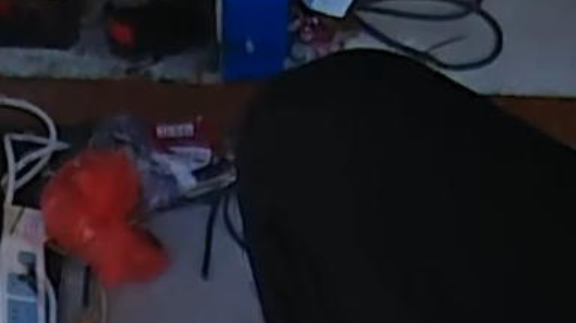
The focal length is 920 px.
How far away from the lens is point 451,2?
44.66 inches

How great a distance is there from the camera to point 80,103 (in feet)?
3.49

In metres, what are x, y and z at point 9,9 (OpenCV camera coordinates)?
(-0.317, -0.173, 1.043)

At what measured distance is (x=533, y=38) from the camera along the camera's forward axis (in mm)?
1150

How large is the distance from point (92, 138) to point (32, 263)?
5.69 inches

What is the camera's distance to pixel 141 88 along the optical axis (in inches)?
41.79

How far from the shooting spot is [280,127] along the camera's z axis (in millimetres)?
441

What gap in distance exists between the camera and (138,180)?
2.957ft

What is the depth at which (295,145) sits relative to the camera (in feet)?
1.46

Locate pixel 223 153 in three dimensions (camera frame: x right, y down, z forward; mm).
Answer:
(-70, -9, 991)

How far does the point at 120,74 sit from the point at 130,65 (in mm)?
16

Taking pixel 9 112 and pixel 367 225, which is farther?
pixel 9 112

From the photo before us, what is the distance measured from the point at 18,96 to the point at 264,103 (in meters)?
0.68

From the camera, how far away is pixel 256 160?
446 millimetres

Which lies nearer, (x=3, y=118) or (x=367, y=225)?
(x=367, y=225)

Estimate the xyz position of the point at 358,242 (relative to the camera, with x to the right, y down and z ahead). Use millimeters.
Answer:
(35, 40, 454)

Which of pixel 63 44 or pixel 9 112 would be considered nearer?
pixel 9 112

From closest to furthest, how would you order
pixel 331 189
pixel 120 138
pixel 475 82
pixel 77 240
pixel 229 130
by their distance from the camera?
pixel 331 189
pixel 77 240
pixel 120 138
pixel 229 130
pixel 475 82

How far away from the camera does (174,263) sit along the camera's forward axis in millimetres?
898

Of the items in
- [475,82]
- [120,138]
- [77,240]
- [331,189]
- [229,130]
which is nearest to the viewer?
[331,189]

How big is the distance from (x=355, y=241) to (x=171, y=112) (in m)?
0.66

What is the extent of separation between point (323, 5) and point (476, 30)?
0.20 m

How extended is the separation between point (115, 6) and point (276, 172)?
0.71 m
